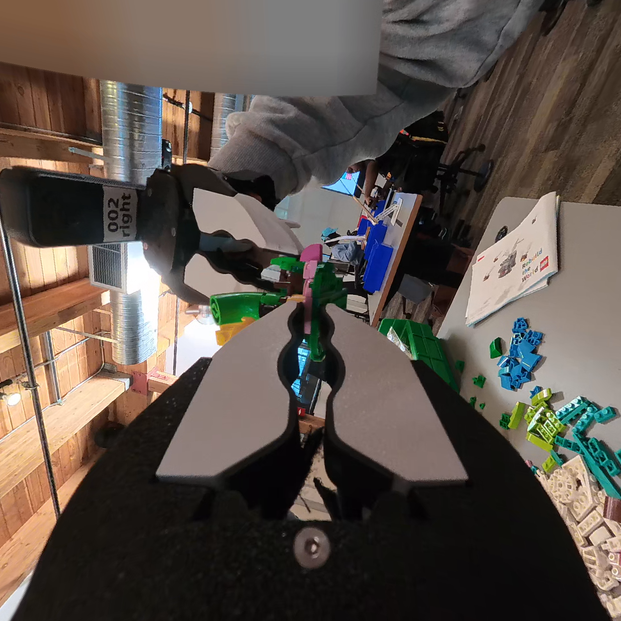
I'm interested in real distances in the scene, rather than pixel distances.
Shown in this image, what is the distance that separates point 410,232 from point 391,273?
231 mm

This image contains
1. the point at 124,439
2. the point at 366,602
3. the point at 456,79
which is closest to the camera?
the point at 366,602

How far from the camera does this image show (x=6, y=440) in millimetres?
2735

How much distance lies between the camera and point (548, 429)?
0.316m

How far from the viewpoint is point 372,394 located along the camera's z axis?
8.2cm

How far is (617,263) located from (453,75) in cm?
23.3

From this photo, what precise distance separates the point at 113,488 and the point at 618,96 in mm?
2154

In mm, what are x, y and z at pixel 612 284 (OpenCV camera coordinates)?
(289, -23, 303)

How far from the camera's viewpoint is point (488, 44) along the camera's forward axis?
26.7 cm

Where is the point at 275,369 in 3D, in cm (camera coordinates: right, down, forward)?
(-1.0, 1.7, 9.0)

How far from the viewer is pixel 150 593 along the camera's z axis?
42 mm

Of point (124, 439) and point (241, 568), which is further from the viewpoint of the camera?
point (124, 439)

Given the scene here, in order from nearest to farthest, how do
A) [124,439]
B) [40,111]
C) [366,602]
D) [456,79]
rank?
[366,602] → [124,439] → [456,79] → [40,111]

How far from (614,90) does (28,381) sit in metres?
3.738

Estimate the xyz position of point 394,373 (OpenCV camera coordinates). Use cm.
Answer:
(2.4, 1.8, 8.9)

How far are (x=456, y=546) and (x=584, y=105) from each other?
2.327 meters

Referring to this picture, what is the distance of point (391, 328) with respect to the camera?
0.681m

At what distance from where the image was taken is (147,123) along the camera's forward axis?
2.404 metres

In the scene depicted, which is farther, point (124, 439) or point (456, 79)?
point (456, 79)

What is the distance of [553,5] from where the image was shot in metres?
2.135

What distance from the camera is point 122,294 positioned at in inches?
107.81

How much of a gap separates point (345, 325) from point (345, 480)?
53 millimetres
